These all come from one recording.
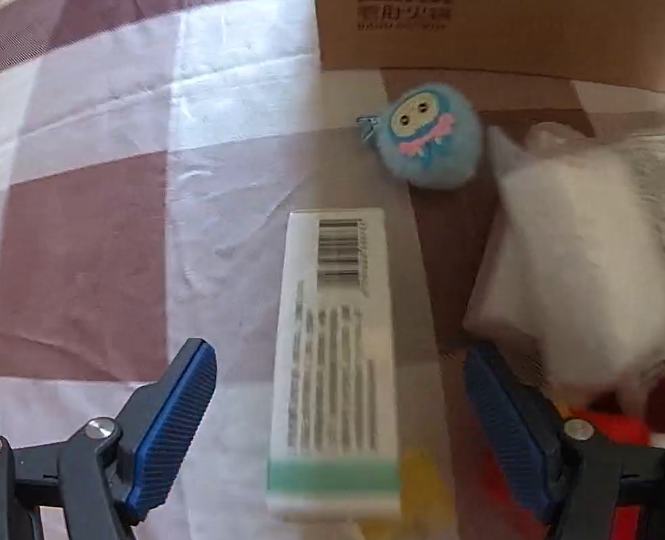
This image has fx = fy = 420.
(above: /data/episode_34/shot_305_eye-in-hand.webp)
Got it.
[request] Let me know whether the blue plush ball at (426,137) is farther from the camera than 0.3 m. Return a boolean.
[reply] false
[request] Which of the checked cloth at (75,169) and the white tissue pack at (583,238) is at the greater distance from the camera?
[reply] the checked cloth
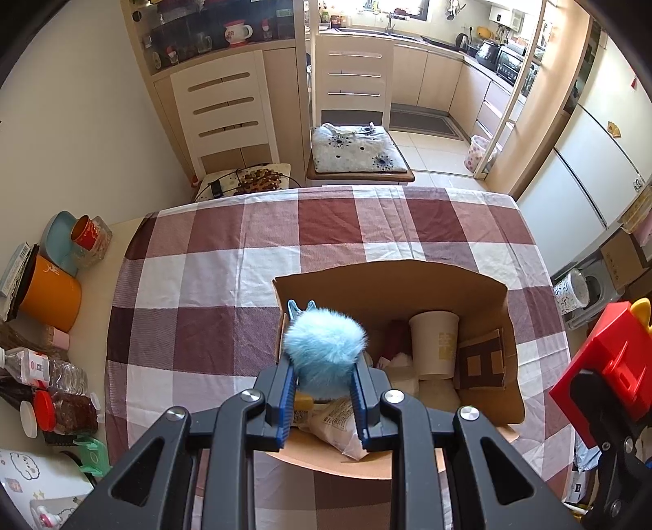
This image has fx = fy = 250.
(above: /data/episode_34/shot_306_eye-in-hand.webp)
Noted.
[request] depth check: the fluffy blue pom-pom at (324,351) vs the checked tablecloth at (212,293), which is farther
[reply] the checked tablecloth
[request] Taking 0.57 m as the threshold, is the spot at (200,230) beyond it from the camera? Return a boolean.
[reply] false
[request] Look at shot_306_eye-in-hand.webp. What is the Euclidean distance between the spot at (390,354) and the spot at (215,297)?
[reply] 0.276 m
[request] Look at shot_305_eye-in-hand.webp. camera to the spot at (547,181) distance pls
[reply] 0.092 m
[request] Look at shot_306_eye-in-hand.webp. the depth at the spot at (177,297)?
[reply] 0.364 m
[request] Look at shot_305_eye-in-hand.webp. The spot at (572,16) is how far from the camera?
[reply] 0.141 m
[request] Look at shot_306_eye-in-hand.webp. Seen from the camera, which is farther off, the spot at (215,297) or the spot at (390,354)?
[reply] the spot at (215,297)
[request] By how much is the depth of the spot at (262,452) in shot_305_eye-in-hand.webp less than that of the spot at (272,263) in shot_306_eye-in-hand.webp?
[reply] 0.259 m
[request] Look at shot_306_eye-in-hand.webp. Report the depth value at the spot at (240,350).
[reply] 0.341 m
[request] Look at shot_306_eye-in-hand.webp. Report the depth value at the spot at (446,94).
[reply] 1.767 m
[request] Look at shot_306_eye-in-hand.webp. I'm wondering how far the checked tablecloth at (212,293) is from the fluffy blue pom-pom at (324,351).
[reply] 0.324 m
